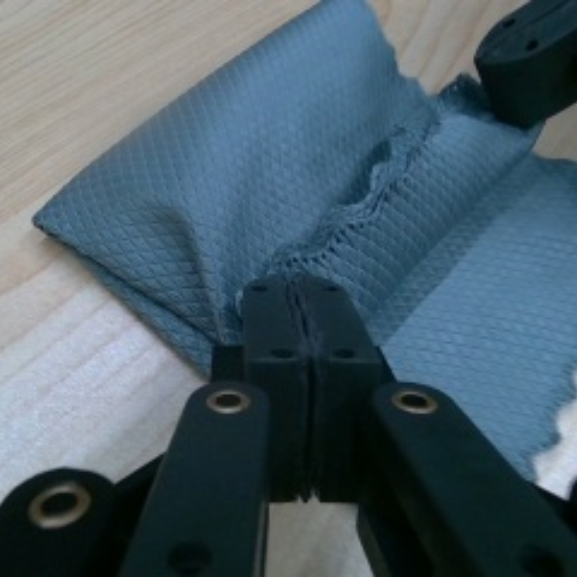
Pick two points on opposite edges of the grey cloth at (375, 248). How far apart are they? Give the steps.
Physical span ≈ 10.7 cm
Edges: (167, 108), (571, 381)
Span in pixels = √((571 − 167)² + (381 − 108)²) = 488 px
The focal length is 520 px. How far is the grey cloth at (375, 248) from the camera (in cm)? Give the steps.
Distance from the camera = focal length × physical span / span in pixels = 520 × 10.7 / 488 = 11.4 cm
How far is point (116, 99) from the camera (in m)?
0.166
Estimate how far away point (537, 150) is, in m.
0.164
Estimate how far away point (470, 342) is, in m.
0.111
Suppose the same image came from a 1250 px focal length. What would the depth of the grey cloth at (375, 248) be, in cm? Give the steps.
Distance from the camera = focal length × physical span / span in pixels = 1250 × 10.7 / 488 = 27.4 cm
